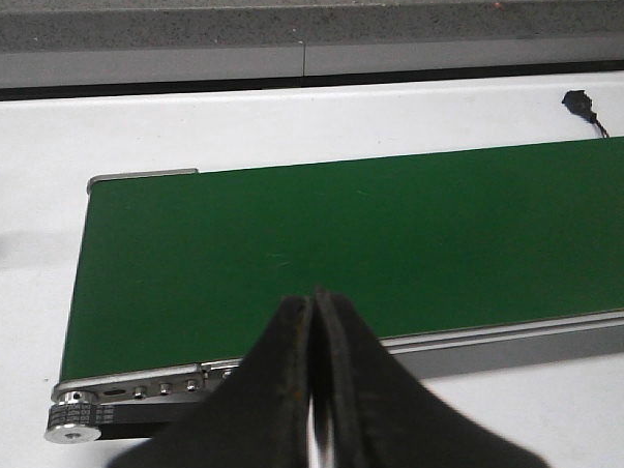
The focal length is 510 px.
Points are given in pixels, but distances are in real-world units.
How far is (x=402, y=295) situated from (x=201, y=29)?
32.9 cm

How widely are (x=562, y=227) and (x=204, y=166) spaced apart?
30.8 centimetres

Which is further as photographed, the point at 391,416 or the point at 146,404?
the point at 146,404

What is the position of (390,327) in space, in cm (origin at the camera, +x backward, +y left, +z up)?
(-31.0, -4.8, -5.6)

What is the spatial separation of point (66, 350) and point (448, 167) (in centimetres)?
29.0

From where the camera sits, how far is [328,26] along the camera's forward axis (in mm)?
495

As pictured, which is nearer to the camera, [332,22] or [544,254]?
[544,254]

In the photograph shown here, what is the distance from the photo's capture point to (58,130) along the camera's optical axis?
19.65 inches

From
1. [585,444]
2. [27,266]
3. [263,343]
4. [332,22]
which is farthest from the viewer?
[332,22]

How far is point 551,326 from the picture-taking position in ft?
1.05

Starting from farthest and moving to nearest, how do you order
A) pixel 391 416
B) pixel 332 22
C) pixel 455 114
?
pixel 455 114
pixel 332 22
pixel 391 416

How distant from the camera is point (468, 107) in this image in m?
0.54

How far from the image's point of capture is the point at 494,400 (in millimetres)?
354

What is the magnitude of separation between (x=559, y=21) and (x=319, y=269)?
393mm

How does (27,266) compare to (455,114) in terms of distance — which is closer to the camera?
(27,266)

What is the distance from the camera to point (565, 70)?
0.58 meters

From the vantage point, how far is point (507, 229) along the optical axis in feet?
1.17

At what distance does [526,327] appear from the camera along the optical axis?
0.32 m

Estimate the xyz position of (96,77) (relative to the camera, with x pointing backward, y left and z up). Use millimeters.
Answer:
(-523, 223, 163)

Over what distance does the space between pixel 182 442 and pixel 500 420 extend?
33.1 centimetres

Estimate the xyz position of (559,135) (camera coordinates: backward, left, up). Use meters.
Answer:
(-0.520, -0.253, 0.101)

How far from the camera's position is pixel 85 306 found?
31.2 cm

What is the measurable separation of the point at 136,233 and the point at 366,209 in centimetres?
16.1
